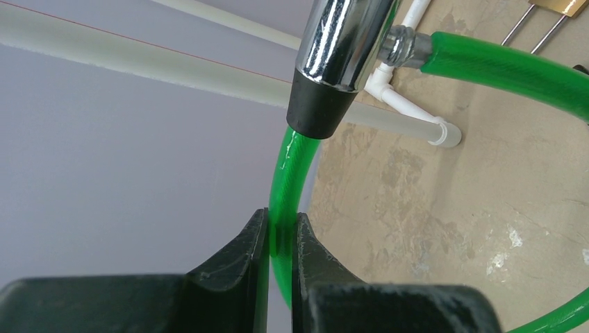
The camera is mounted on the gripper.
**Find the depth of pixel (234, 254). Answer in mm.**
It's about 89 millimeters away.

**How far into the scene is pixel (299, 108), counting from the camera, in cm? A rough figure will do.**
It's about 9 centimeters away.

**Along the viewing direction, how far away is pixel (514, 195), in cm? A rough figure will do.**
About 37 centimeters.

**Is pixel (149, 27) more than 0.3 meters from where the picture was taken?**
yep

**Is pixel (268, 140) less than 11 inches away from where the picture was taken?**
nope

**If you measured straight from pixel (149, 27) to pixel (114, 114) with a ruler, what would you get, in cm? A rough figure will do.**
About 17 centimeters apart.

